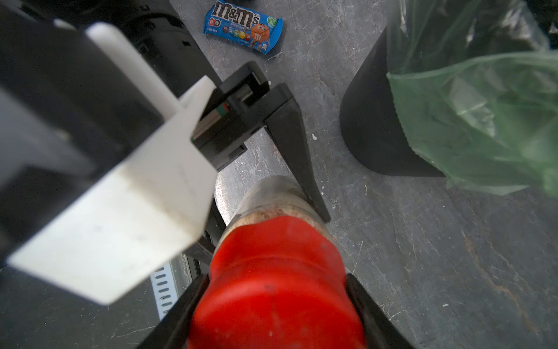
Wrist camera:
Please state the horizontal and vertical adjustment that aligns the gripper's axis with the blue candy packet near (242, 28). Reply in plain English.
It's 5.4cm to the left and 14.4cm up.
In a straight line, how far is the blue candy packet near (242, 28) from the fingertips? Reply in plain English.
It's 35.9cm.
